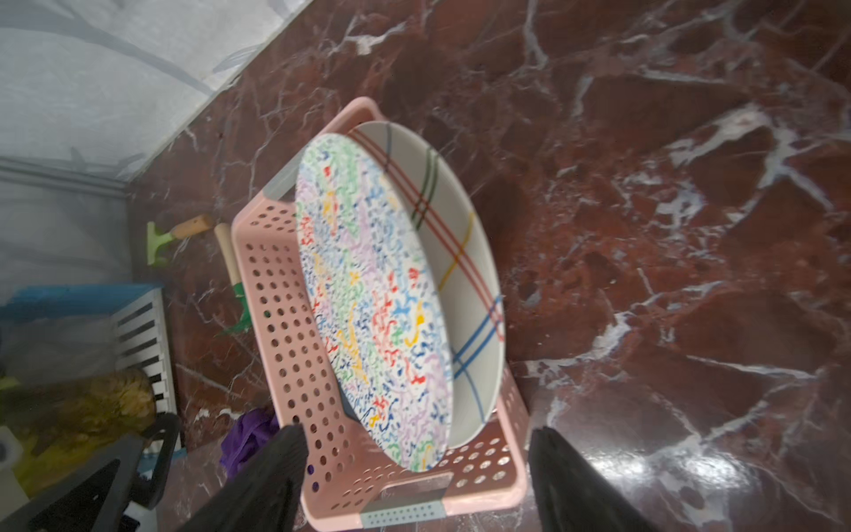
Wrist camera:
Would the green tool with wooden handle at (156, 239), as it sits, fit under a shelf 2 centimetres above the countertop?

No.

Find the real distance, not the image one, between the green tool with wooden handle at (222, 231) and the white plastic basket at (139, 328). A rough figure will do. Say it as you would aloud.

Thirty-three centimetres.

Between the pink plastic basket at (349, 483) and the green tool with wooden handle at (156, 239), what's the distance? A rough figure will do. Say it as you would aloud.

Fifty-two centimetres.

